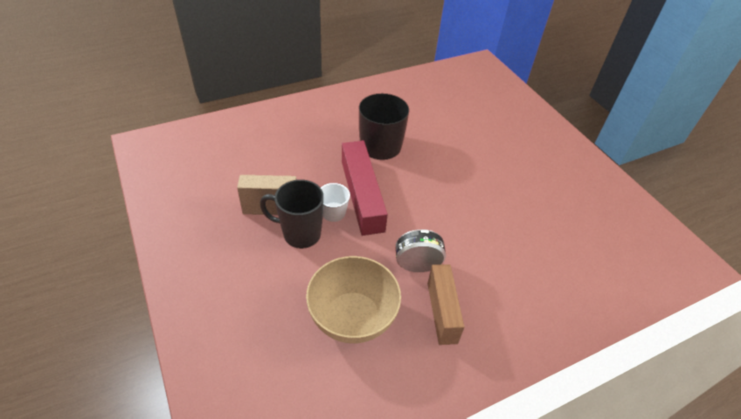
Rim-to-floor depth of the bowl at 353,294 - 2.4 inches
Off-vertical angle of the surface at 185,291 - 90°
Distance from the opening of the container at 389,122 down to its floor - 3.9 inches
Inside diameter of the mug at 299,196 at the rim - 3.0 inches
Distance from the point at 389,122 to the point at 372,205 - 10.8 inches
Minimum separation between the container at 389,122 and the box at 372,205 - 0.4 inches
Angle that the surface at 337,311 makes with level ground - 0°
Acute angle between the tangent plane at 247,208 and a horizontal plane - 90°
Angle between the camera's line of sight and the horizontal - 48°
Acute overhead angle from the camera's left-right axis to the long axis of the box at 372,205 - 77°
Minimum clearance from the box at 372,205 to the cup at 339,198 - 0.4 inches
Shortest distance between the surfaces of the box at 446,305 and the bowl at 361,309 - 2.4 inches
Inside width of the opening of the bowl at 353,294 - 5.5 inches
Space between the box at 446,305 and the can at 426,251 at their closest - 0.7 inches
